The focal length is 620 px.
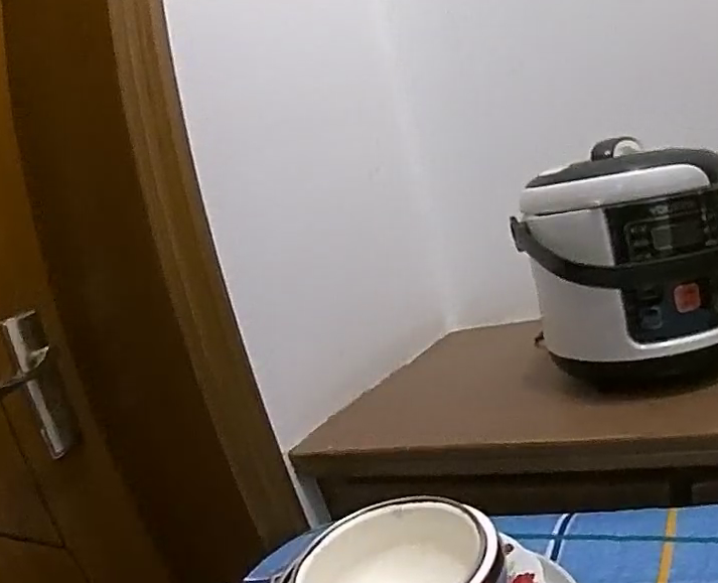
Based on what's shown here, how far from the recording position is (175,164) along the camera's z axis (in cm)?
53.9

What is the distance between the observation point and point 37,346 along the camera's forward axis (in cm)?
60.9

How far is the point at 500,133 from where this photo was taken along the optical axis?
82.4 cm

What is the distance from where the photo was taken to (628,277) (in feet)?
1.495

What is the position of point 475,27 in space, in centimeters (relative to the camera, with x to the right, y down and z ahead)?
(14.3, -37.7, 81.0)

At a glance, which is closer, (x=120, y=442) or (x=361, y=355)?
(x=120, y=442)

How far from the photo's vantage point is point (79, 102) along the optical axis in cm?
54.1

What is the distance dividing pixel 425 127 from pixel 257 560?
62.3 cm

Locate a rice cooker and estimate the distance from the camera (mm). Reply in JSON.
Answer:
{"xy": [643, 264], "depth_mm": 449}

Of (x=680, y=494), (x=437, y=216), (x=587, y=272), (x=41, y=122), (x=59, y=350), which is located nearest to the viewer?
(x=680, y=494)

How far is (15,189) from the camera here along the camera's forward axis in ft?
2.016

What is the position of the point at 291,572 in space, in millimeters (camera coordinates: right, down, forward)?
(-43, 152, 318)

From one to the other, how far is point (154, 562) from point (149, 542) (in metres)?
0.026

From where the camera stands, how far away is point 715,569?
0.976 feet

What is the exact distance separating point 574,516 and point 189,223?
0.407m

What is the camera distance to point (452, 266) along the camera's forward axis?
0.908m

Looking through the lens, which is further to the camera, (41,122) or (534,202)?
(41,122)

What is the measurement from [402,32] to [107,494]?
727mm
